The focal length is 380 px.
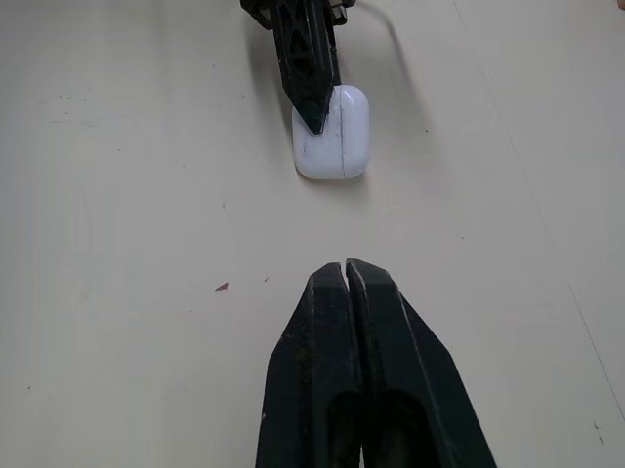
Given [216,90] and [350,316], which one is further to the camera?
[216,90]

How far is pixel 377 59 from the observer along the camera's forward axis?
28.8cm

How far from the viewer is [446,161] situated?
26.5cm

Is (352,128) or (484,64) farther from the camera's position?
(484,64)

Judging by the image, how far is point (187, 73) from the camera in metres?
0.23

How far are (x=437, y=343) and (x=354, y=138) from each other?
0.549 ft

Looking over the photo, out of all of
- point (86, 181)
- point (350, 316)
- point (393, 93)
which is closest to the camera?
point (350, 316)

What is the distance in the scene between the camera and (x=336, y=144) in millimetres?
218

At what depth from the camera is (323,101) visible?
208mm

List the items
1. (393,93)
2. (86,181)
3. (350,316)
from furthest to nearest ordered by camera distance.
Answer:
(393,93)
(86,181)
(350,316)

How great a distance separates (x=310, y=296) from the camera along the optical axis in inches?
3.05

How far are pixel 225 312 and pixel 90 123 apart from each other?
126mm

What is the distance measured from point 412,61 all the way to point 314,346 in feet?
0.96

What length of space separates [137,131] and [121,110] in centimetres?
1.6

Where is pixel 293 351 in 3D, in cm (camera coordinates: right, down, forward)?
(-0.4, 2.0, 6.7)

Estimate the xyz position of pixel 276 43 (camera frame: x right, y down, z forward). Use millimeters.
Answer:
(-21, -108, 213)

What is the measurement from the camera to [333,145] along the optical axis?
218 mm

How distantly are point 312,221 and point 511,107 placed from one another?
216 millimetres

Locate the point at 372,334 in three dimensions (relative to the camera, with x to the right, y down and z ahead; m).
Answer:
(0.010, 0.017, 0.067)

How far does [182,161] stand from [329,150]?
8.2 centimetres

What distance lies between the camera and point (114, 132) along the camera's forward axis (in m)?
0.20

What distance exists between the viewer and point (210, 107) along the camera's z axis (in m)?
0.23

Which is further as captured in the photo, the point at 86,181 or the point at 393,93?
the point at 393,93
